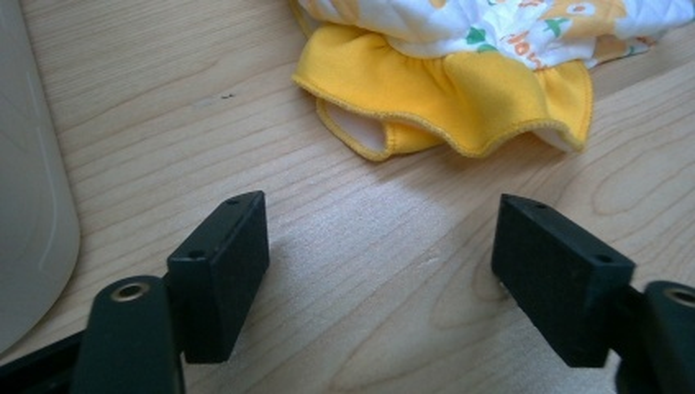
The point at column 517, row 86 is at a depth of 97 mm.
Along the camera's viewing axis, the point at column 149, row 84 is 141 mm out.
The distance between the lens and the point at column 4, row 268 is 80 mm.
